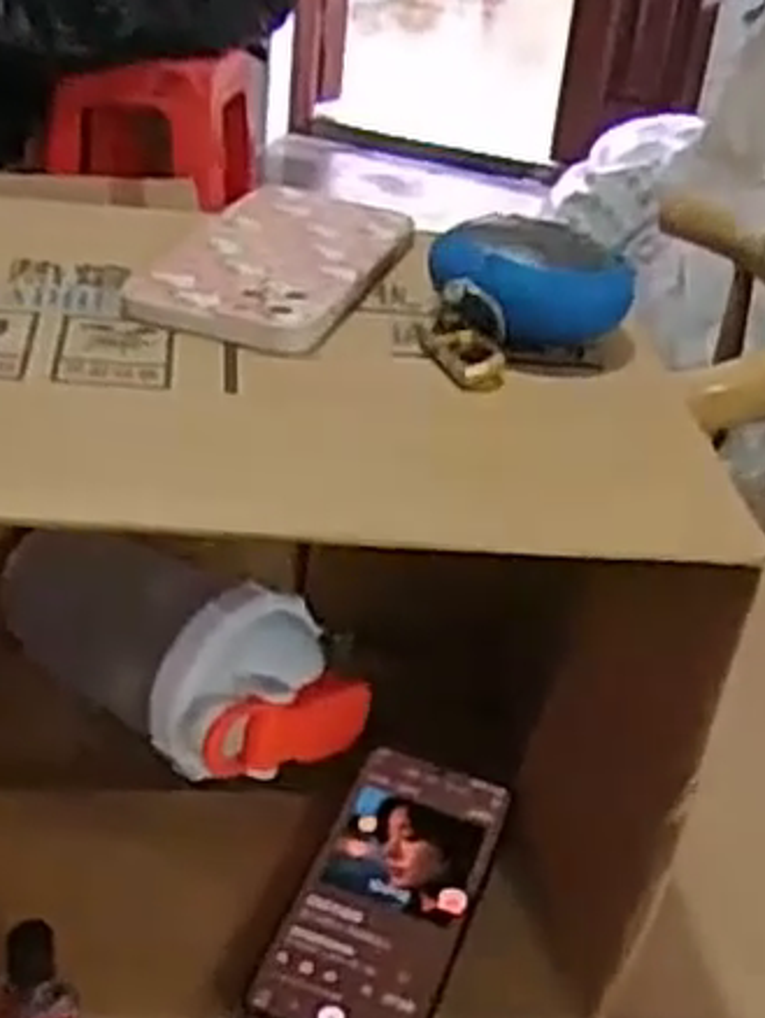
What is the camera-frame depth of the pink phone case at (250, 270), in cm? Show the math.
Edge pixels: (125, 313), (414, 228)
Actual size across the view ≈ 13.1 cm
Size in the image = √((414 - 125)² + (313 - 228)²) = 301 px
Focal length ≈ 1450 px
Depth = focal length · actual size / size in the image = 1450 · 13.1 / 301 = 63.1 cm
